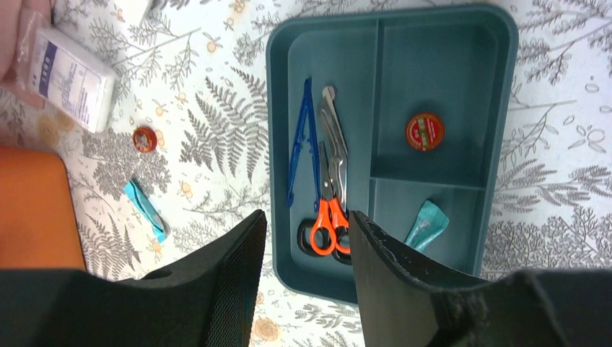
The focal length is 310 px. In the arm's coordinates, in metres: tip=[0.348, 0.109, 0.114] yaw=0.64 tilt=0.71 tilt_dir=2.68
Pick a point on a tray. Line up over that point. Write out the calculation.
Tray: pixel (408, 61)
Spot straight below the gripper: (358, 168)
Error right in the image ≈ 0.033 m
Error up in the image ≈ 0.078 m
Image right, in the arm's axes = (cos(yaw), sin(yaw)) = (cos(0.64), sin(0.64)) = (0.802, 0.597)
Image up, in the arm's axes = (-sin(yaw), cos(yaw)) = (-0.597, 0.802)
Move = error right × image right + error up × image up = 0.033 × (0.802, 0.597) + 0.078 × (-0.597, 0.802) = (-0.020, 0.082) m
Target = tip + move = (0.348, 0.109) + (-0.020, 0.082) = (0.328, 0.191) m
Distance to move = √((-0.020)² + 0.082²) = 0.084 m
Already lined up (within 0.02 m)? 0.084 ≥ 0.02, so no
